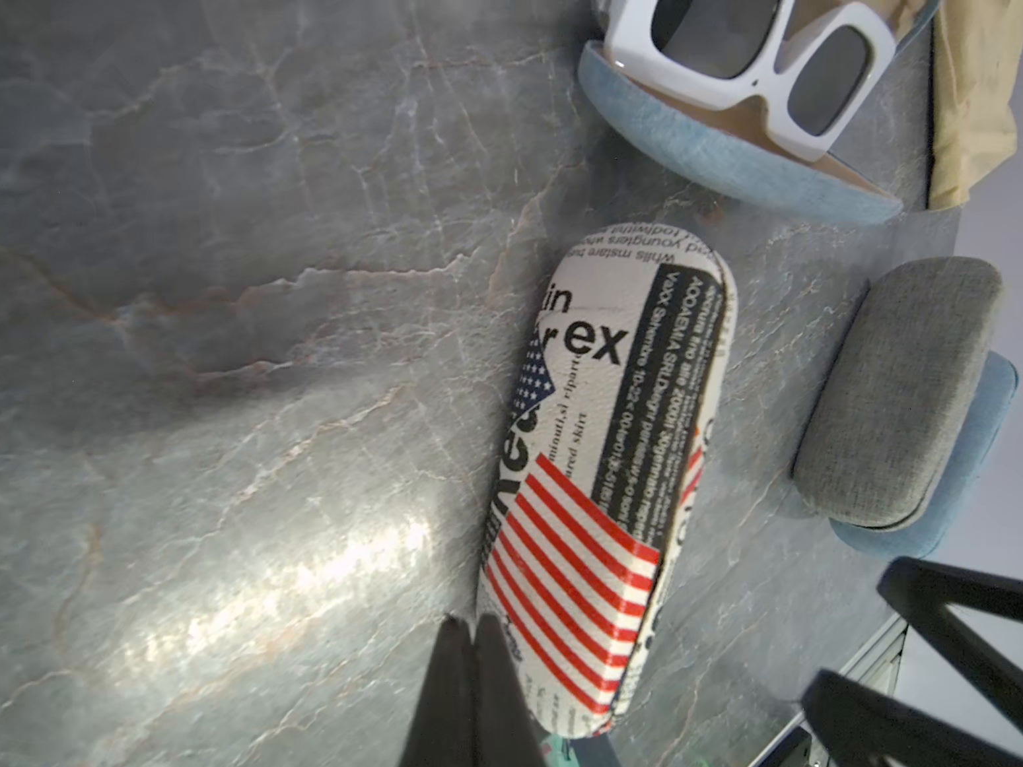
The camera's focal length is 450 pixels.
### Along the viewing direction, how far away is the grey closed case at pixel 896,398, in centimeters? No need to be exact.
25 cm

